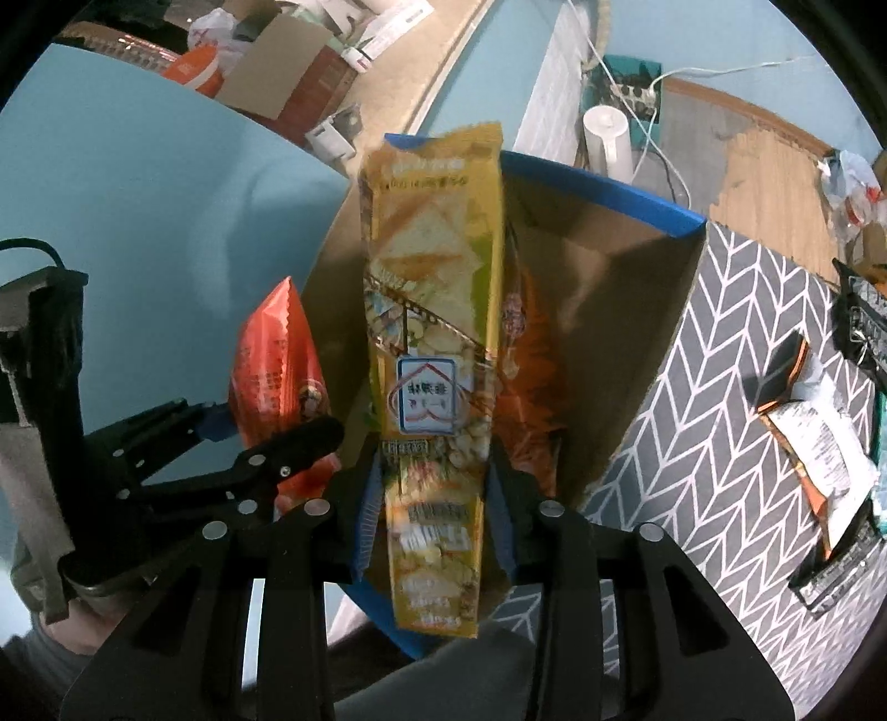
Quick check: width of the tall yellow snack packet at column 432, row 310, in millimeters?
around 35 mm
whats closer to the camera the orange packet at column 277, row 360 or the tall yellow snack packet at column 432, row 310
the tall yellow snack packet
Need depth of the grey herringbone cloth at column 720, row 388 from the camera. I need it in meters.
around 0.175 m
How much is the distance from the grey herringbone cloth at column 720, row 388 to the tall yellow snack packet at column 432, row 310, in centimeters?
around 22.5 cm
